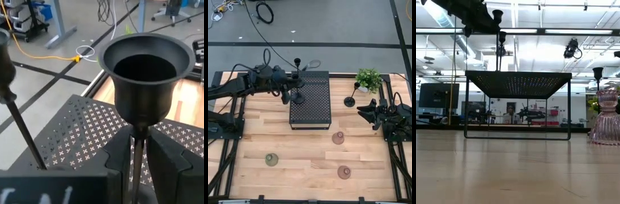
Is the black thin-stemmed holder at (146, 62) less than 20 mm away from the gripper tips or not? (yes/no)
no
